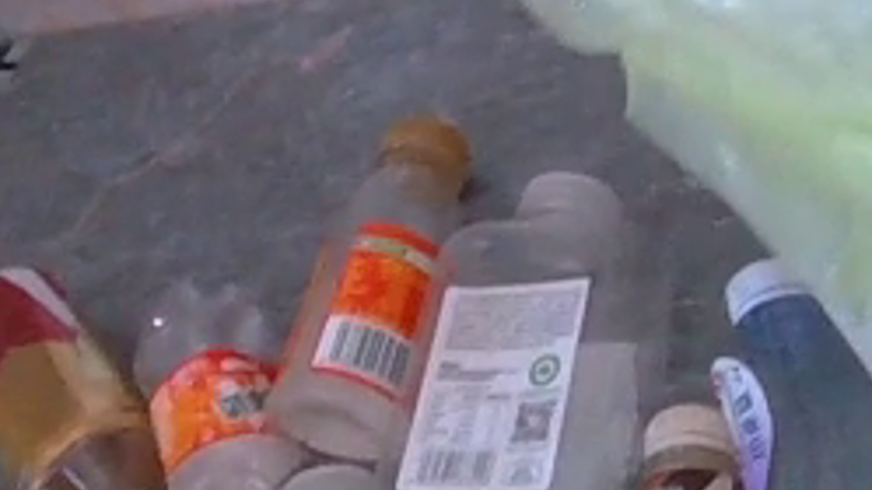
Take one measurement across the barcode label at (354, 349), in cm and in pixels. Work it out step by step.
Physical size ≈ 3.4 cm
Endpoints: (320, 338), (406, 367)
Size in pixels = √((406 - 320)² + (367 - 338)²) = 91 px
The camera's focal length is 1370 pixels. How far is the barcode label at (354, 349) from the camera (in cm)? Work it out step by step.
Distance from the camera = focal length · physical size / size in pixels = 1370 · 3.4 / 91 = 51.2 cm
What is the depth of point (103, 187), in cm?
78.0
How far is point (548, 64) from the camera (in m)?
0.65
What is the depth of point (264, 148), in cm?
72.6
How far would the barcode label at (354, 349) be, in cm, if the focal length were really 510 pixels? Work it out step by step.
Distance from the camera = focal length · physical size / size in pixels = 510 · 3.4 / 91 = 19.1 cm
